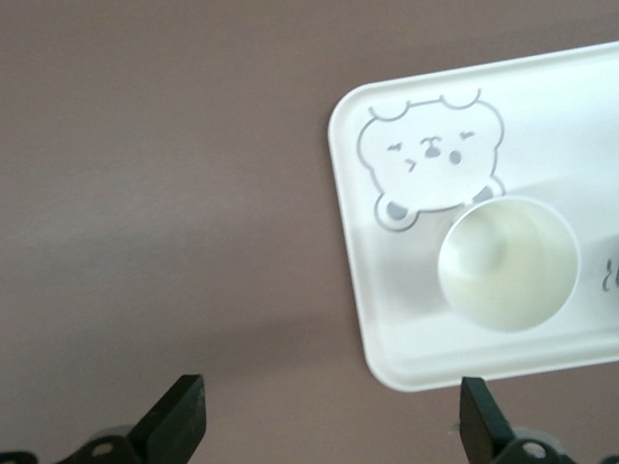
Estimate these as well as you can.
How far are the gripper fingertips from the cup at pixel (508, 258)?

About 0.198 m straight-line.

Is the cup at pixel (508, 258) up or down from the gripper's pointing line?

To aim directly at the cup at pixel (508, 258), the end effector must shift, in its own frame, up.

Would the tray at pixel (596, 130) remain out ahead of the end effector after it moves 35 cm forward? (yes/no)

no

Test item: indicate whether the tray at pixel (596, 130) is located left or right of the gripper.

The tray at pixel (596, 130)? right.

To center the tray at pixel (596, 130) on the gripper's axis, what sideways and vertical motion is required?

Move 0.176 m to the right and 0.124 m up.

